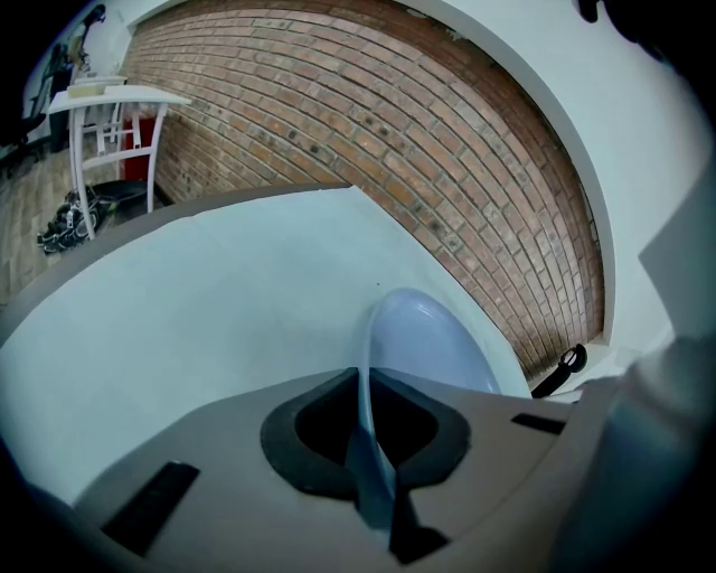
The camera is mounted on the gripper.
* **proximity winner the point at (219, 378) vs the point at (399, 238):** The point at (219, 378)
* **dist the point at (263, 368) to the point at (219, 378):** 2.5 cm
* **viewer distance to the point at (263, 368):** 8.5 cm
* **viewer distance to the point at (394, 129):** 40.9 cm
* **distance camera to the point at (293, 336):** 11.1 cm
* **nearer of the point at (361, 302) and the point at (440, 265):** The point at (361, 302)
* **true distance the point at (293, 336) to the point at (440, 265):** 60.6 cm
